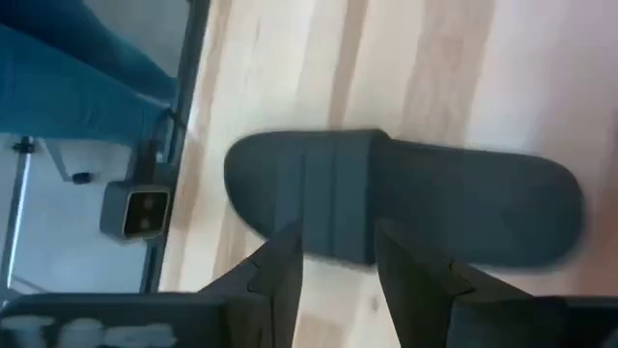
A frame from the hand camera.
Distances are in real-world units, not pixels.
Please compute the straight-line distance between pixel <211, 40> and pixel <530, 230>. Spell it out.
twenty-eight centimetres
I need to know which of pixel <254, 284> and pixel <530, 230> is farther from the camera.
pixel <530, 230>
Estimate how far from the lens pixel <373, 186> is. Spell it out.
nineteen centimetres
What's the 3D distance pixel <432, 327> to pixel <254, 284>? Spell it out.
four centimetres
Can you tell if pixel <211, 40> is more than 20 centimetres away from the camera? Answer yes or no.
yes
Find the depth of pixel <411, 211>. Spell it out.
twenty-one centimetres
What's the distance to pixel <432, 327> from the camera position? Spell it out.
seven centimetres
